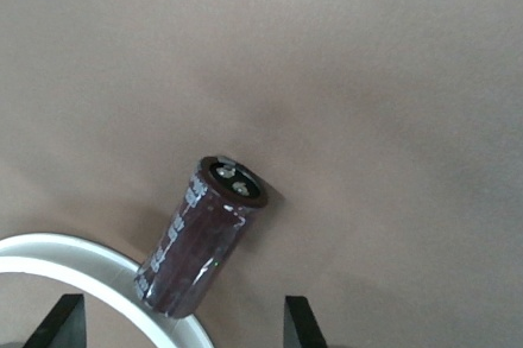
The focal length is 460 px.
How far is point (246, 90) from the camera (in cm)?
17.3
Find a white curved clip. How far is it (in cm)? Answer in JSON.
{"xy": [108, 276], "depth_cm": 19.8}
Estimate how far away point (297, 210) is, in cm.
18.2
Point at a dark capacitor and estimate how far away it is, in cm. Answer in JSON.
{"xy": [201, 236], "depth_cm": 16.6}
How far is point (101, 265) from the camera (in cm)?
20.3
